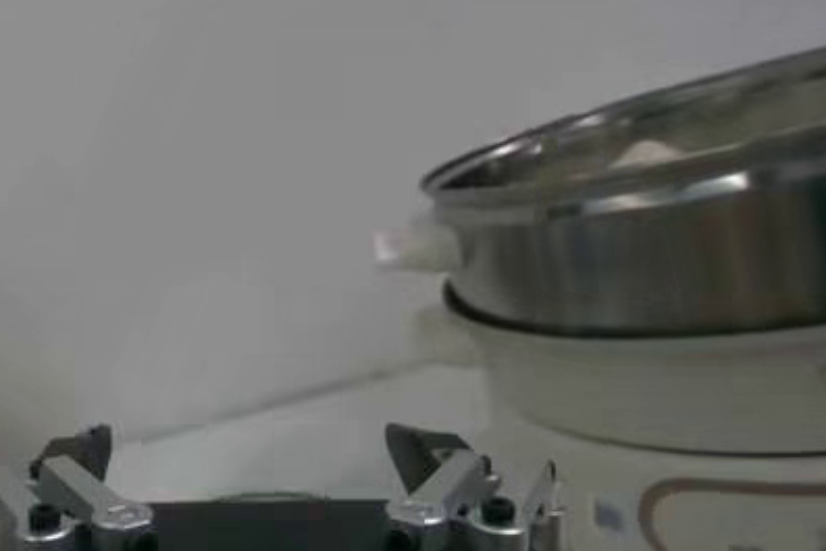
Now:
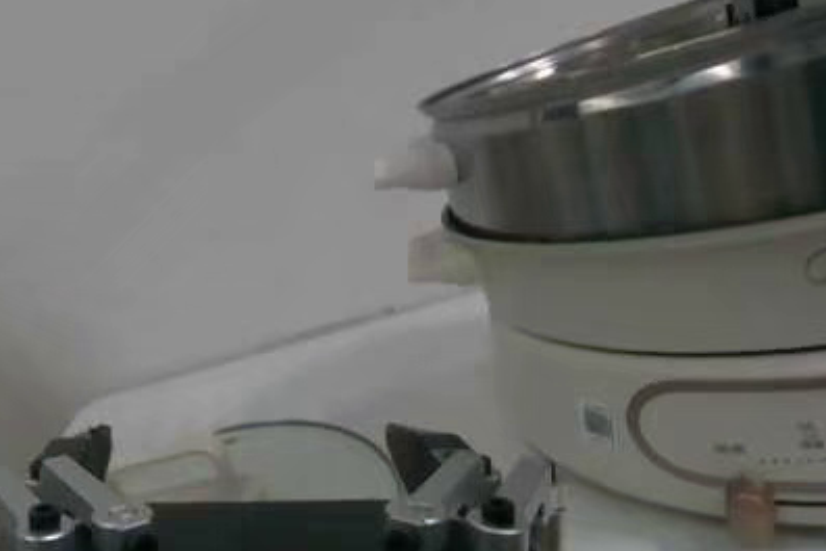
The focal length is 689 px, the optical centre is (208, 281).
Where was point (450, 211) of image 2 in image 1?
[451, 288]
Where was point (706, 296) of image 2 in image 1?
[720, 397]
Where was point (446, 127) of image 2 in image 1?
[449, 213]
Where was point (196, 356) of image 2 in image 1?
[183, 416]
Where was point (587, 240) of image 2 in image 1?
[599, 335]
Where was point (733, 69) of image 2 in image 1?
[738, 181]
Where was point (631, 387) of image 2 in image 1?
[643, 483]
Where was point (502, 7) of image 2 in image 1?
[490, 78]
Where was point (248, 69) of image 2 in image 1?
[240, 131]
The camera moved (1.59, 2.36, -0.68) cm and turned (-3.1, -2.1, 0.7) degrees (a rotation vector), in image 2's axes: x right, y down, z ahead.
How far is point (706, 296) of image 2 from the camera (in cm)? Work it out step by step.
In image 1: (720, 397)
Lens distortion: small
With the camera's turn undone = (720, 397) rotated by (3.1, 2.1, -0.7) degrees = (757, 355)
Shift in y = 355 - 296 = 59 px
Pixels from centre = 355 - 281 = 74 px
Depth = (focal length * move down - pixels from centre * move ahead) / shift = (689 * 2.36 - 74 * (-0.68)) / 59 = (1626.04 - (-50.32)) / 59 = 1676.36 / 59 = 28.4 cm
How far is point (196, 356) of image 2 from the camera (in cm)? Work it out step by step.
In image 1: (183, 416)
Lens distortion: small
With the camera's turn undone = (183, 416) rotated by (3.1, 2.1, -0.7) degrees = (210, 378)
Shift in y = 378 - 356 = 22 px
Pixels from centre = 378 - 281 = 97 px
Depth = (focal length * move down - pixels from centre * move ahead) / shift = (689 * 2.36 - 97 * (-0.68)) / 22 = (1626.04 - (-65.96)) / 22 = 1692 / 22 = 76.9 cm
